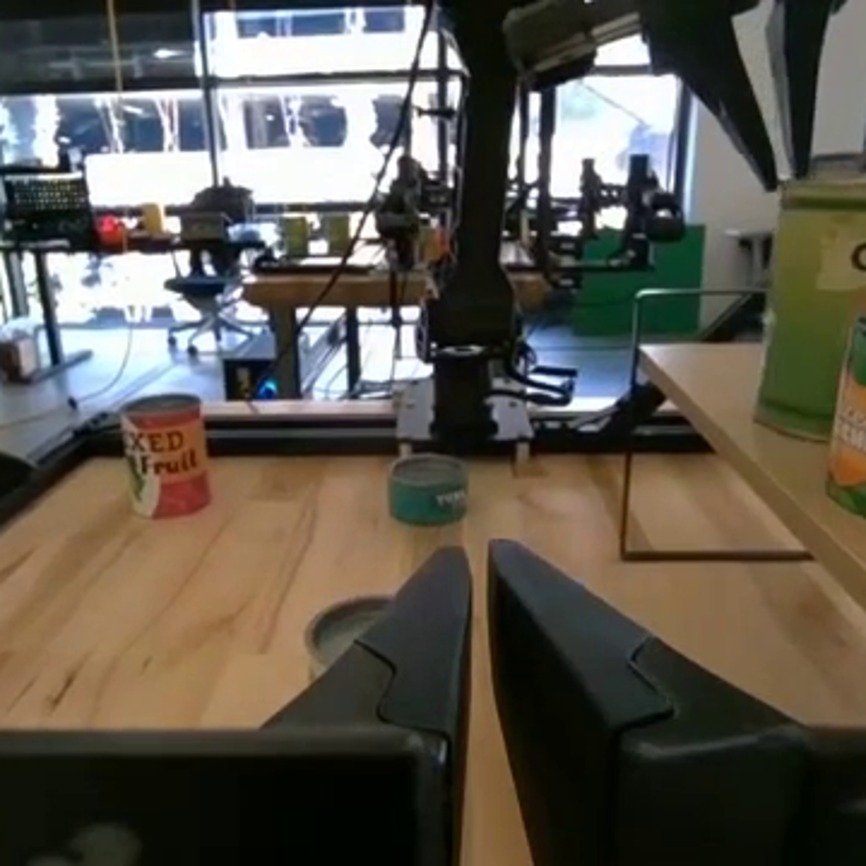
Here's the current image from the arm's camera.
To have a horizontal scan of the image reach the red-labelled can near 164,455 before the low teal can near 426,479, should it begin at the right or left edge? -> left
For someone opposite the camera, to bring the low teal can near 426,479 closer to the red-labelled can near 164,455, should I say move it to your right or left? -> right
